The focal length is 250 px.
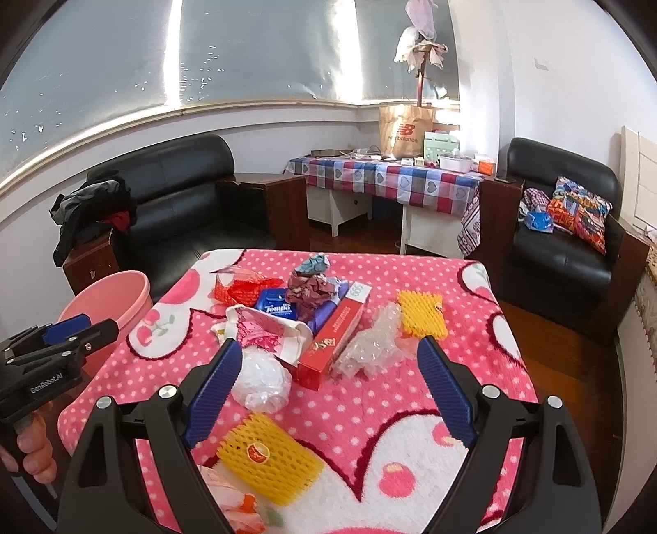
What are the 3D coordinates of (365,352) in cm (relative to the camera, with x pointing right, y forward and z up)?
(3.3, 22.1, -7.4)

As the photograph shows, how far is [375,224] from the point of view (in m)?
1.904

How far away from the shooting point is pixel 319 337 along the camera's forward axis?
23.7cm

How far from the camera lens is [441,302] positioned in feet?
1.008

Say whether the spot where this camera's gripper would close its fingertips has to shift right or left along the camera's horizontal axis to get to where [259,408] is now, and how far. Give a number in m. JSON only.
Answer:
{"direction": "left", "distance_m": 0.058}

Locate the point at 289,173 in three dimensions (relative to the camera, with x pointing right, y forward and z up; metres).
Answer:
(-0.283, 1.693, 0.692)

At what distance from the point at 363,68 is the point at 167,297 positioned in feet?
7.554

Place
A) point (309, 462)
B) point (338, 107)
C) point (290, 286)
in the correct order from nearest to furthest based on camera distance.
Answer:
point (309, 462), point (290, 286), point (338, 107)

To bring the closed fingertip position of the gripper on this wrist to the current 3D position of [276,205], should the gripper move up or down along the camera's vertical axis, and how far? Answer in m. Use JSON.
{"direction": "up", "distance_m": 0.269}

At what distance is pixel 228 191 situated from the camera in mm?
1022

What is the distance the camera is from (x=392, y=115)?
1.417 m

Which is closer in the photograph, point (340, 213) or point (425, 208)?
point (425, 208)

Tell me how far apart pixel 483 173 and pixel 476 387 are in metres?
1.439

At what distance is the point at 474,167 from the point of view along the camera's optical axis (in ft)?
3.793

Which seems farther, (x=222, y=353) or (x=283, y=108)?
(x=283, y=108)

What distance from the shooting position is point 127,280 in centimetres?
38.8

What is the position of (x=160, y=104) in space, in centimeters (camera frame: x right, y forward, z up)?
(-90.5, 90.6, 89.2)

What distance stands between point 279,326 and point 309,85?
1931 mm

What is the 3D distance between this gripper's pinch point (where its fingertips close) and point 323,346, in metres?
0.103

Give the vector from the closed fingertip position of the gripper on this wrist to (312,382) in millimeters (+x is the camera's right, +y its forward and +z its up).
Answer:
(-17, 90, -67)

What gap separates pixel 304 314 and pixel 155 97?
1449mm

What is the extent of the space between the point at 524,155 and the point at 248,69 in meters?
1.774

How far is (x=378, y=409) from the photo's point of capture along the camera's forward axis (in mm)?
204

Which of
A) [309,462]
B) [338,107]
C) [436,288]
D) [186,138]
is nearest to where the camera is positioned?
[309,462]

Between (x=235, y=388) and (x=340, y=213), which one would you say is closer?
(x=235, y=388)

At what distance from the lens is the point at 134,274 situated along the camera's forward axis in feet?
1.252

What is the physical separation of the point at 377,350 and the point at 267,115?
166.0 cm
